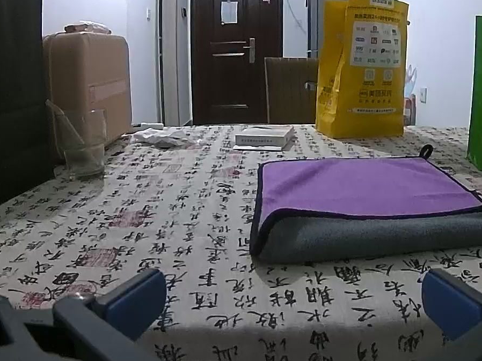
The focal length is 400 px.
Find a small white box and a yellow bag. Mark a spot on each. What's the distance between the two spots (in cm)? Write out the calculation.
Small white box: at (265, 137), depth ≈ 77.1 cm
Yellow bag: at (362, 68), depth ≈ 81.2 cm
Offset across the image ≈ 24.8 cm
Depth offset = 81.2 − 77.1 = 4.1 cm
Distance = √(offset across the image² + depth offset²) = √(24.8² + 4.1²) = 25.1 cm
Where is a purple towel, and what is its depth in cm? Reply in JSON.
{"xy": [362, 186], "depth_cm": 54.6}
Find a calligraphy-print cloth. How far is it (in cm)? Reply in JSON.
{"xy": [190, 224], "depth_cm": 42.7}
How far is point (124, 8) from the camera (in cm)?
271.3
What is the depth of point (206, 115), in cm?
512.7
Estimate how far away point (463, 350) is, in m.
0.07
